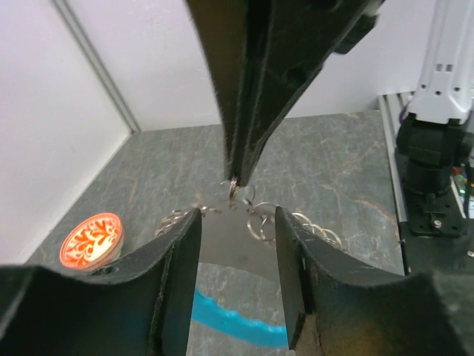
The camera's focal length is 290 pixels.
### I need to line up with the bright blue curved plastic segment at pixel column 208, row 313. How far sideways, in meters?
left by 0.022

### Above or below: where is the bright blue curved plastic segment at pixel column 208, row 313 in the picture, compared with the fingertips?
below

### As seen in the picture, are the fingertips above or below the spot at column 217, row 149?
below

